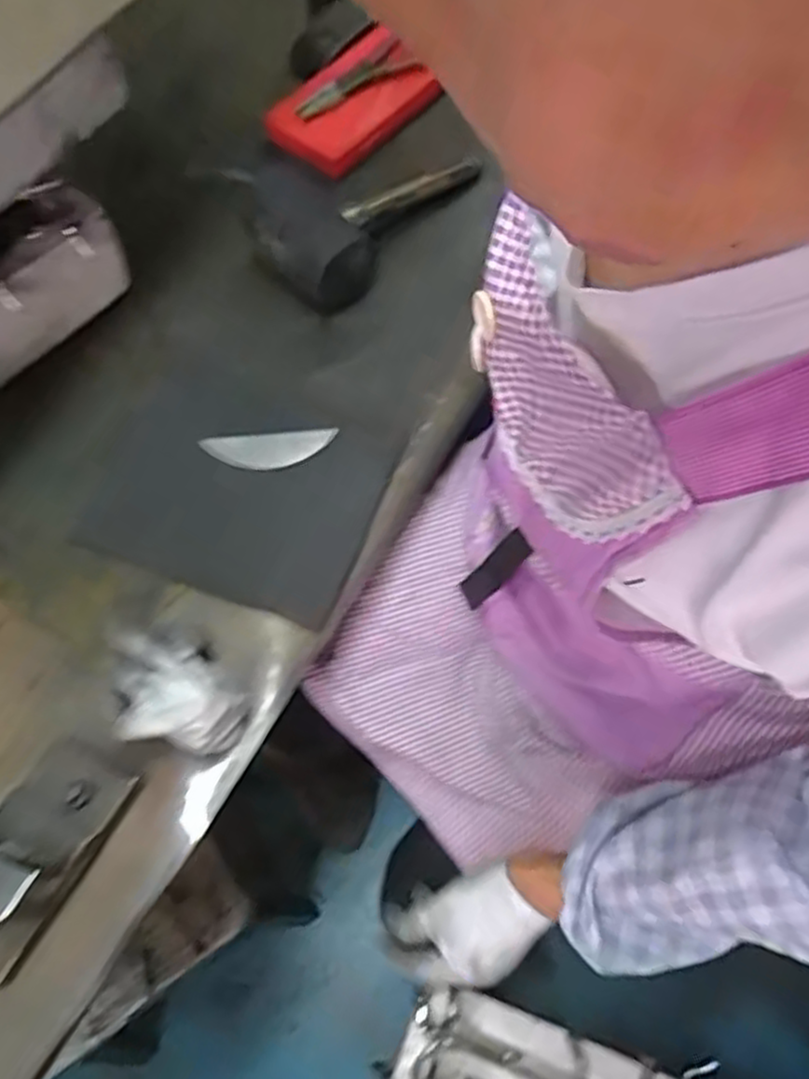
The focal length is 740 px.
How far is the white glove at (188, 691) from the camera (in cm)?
47.4
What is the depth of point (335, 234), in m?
0.64
